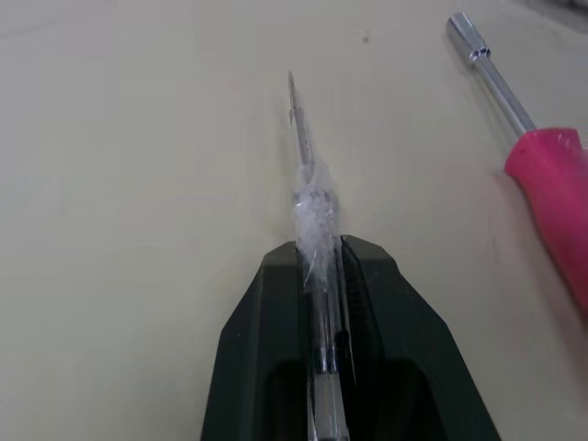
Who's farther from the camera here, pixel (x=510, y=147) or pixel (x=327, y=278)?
pixel (x=510, y=147)

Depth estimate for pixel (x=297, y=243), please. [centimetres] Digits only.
9.1

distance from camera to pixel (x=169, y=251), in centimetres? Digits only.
10.7

